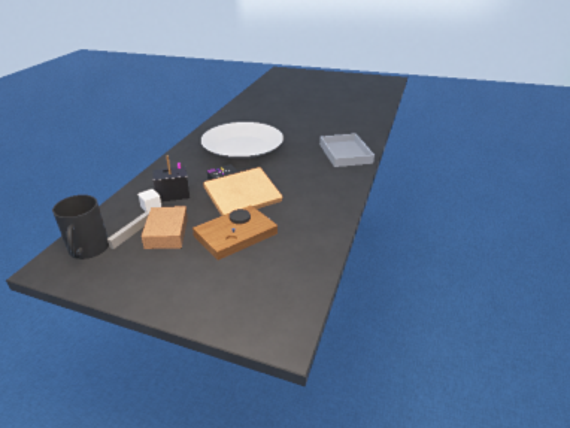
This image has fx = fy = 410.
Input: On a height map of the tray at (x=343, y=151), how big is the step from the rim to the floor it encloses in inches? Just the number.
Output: 0.8
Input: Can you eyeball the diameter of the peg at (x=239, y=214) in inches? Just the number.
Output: 1.9
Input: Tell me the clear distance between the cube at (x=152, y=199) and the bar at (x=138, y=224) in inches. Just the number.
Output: 1.1
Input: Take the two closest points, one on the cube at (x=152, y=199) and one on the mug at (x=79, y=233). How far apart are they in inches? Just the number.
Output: 4.6
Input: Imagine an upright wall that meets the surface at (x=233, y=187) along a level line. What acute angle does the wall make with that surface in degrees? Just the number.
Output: 76
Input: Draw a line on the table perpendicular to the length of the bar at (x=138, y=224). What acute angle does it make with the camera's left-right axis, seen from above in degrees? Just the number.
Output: 26
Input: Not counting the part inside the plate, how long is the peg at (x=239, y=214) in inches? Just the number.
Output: 0.4
